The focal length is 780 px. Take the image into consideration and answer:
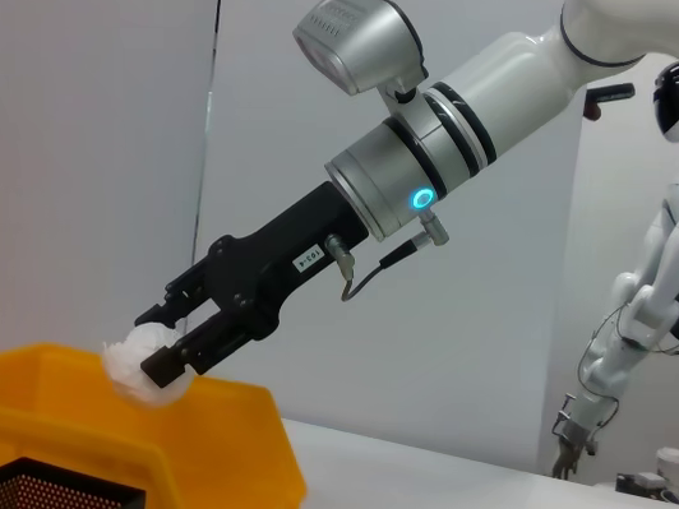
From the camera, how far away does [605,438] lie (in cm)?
239.4

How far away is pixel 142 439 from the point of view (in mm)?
539

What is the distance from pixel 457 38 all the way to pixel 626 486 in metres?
1.716

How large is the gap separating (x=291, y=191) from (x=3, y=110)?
0.350 meters

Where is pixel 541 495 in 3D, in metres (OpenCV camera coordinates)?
(0.185, 0.222, 0.734)

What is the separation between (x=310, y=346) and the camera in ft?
2.844

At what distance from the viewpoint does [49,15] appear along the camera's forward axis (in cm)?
61.6

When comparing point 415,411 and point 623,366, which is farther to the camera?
point 623,366

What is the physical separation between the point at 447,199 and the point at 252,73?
0.858ft

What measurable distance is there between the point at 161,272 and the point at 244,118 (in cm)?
19.8

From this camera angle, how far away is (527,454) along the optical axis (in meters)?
0.817

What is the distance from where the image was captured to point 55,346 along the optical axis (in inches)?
22.14

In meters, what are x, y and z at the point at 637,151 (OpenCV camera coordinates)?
(0.901, -0.314, 2.408)

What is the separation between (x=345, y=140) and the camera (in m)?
0.849

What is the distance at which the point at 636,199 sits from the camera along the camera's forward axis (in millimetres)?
2415

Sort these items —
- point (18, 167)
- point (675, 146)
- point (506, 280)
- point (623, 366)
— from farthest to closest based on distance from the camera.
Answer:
point (675, 146) > point (623, 366) > point (506, 280) > point (18, 167)

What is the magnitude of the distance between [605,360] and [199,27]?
4.693 feet

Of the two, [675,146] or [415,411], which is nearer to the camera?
[415,411]

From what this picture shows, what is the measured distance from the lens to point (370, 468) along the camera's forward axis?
745 mm

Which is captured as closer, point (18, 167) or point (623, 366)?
point (18, 167)

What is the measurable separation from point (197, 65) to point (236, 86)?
5.0cm

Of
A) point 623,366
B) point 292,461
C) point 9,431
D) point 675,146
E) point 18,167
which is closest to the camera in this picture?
point 9,431

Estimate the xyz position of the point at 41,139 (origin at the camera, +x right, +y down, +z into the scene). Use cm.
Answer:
(-24.2, -9.3, 62.4)
